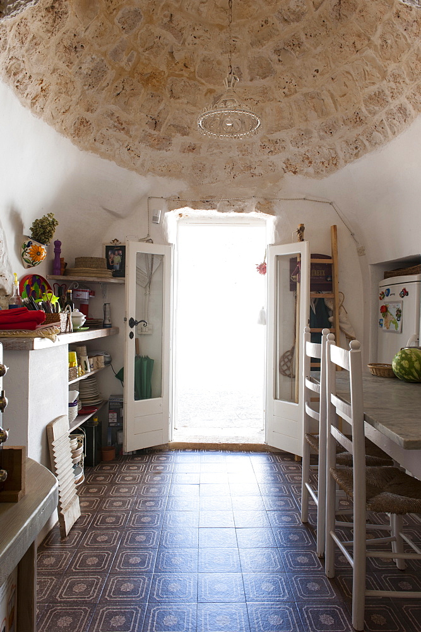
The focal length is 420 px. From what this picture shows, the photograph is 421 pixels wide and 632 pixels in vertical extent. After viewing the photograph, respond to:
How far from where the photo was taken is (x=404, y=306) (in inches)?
132

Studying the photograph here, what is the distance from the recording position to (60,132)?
3.09m

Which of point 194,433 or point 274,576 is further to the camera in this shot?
point 194,433

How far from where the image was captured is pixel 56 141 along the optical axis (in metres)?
3.07

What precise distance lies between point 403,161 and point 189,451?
3.07 metres

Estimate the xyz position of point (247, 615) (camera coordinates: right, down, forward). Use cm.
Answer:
(16, 131, 185)

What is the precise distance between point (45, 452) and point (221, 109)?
2.32 meters

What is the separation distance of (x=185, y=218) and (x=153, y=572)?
3.30 metres

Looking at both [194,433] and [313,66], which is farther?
[194,433]

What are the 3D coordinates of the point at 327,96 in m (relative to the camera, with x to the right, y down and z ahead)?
(0.94, -1.77, 3.43)

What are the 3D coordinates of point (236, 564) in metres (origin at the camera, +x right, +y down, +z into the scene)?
(0.14, 1.30, 2.22)

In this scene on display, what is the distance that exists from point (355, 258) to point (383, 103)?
4.78ft

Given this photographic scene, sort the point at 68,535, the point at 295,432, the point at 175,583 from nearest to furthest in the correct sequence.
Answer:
the point at 175,583, the point at 68,535, the point at 295,432

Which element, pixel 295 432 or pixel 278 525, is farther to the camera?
pixel 295 432

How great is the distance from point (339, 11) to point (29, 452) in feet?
11.1

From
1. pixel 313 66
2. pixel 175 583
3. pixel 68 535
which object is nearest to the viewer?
pixel 175 583

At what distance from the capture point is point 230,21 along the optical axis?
2979mm

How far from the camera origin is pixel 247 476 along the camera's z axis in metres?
3.46

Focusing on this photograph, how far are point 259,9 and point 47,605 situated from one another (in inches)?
146

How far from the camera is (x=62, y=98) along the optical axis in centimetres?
290

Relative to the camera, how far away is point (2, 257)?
2645 mm

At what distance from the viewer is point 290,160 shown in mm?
3953

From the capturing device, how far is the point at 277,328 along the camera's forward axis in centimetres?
405
